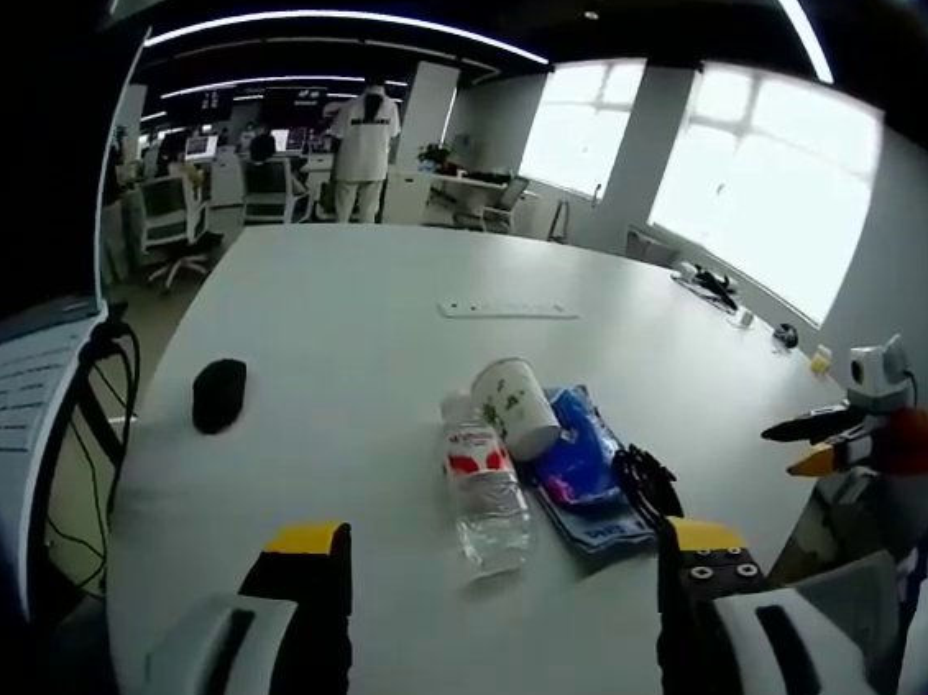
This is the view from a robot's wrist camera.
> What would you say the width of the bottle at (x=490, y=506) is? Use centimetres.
5.2 centimetres
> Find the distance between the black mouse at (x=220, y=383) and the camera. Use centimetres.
Roughly 26.1 centimetres from the viewpoint.
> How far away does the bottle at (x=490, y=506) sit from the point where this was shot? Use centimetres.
I'd say 24.4 centimetres.
